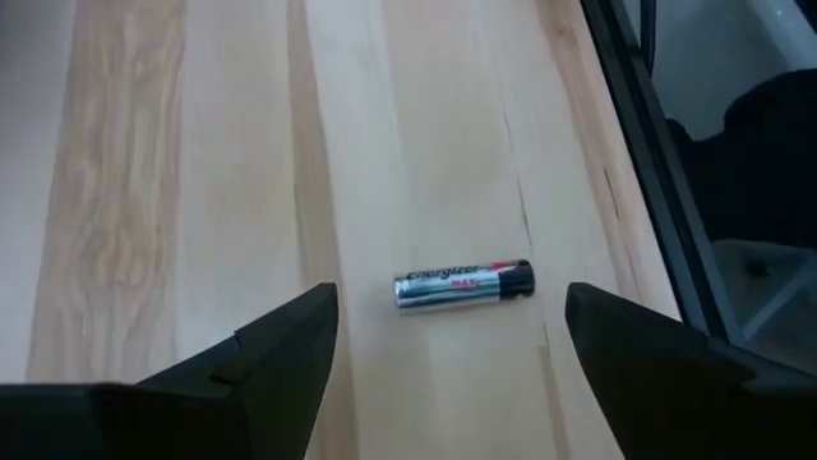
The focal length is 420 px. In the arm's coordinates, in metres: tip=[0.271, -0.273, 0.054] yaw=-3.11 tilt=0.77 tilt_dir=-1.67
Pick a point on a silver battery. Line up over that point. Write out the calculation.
Silver battery: at (462, 284)
Going straight down, the gripper lands at: (425, 336)
Error right in the picture: about 0.011 m
Error up in the picture: about 0.016 m
Picture right, in the arm's axes = (cos(yaw), sin(yaw)) = (cos(-3.11), sin(-3.11)) = (-1.000, -0.032)
Picture up, in the arm's axes = (-sin(yaw), cos(yaw)) = (0.032, -1.000)
Move = error right * picture right + error up * picture up = 0.011 * (-1.000, -0.032) + 0.016 * (0.032, -1.000) = (-0.010, -0.016) m
Goal = tip + move = (0.271, -0.273) + (-0.010, -0.016) = (0.261, -0.289) m
Distance to move = sqrt((-0.010)^2 + (-0.016)^2) = 0.019 m
Lined up to begin with (within 0.02 m)? 0.019 < 0.02, so yes
